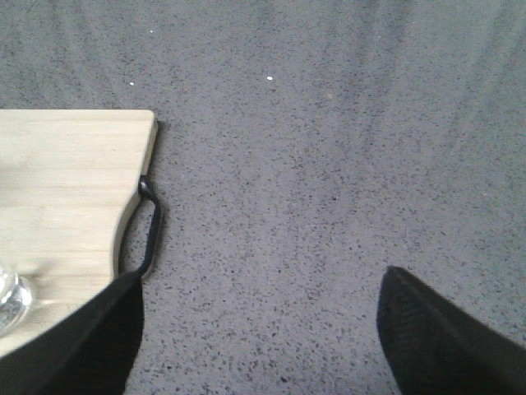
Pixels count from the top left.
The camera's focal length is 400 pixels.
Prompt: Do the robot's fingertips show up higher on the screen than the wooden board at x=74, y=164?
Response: no

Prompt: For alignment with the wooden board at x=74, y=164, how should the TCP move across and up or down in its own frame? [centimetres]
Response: 16.2 to the left, then 3.1 down

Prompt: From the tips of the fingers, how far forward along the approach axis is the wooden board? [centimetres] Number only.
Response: 23.7

